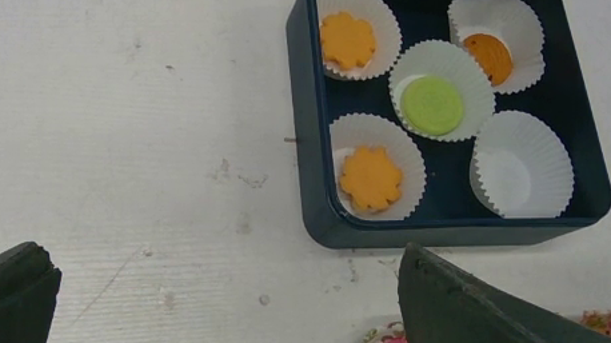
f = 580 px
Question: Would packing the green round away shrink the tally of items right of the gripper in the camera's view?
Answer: Yes.

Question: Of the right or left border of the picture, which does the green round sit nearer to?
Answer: Right.

